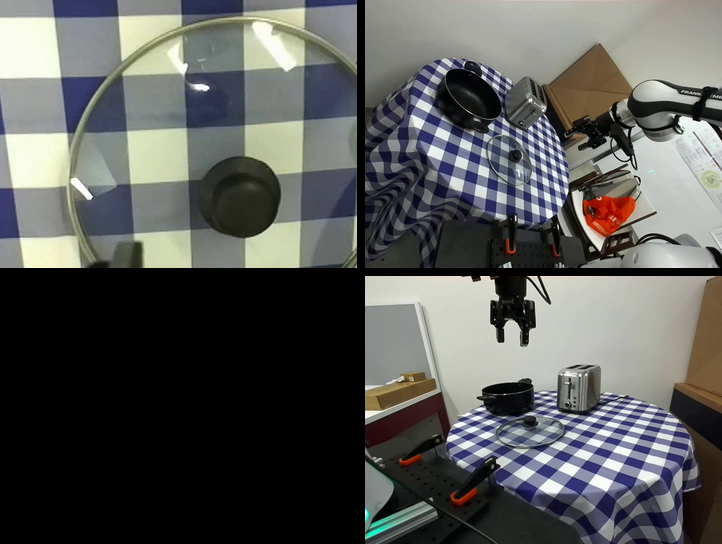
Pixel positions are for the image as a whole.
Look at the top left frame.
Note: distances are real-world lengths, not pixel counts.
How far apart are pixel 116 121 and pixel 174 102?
45mm

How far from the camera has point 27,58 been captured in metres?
0.457

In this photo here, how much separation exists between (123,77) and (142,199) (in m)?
0.096

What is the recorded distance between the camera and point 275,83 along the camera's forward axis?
1.547 ft

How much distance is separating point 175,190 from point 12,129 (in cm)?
13.0

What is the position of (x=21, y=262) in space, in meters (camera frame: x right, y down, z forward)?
(-0.125, 0.103, 0.492)

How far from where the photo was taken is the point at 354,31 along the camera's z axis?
46.9cm

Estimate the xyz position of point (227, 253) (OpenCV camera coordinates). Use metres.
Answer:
(0.040, 0.098, 0.501)

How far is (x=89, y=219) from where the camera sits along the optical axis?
484 mm

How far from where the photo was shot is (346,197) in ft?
1.633

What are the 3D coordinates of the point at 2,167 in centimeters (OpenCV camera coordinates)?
(-13.3, 2.6, 47.4)

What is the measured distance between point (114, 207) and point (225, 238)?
0.094 metres

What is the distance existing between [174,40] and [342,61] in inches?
4.91

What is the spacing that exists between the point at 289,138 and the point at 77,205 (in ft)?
0.565

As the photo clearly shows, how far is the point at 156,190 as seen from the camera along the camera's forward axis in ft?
1.590

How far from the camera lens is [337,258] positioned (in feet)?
1.672

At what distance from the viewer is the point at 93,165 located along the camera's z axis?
0.476m

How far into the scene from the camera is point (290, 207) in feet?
1.626
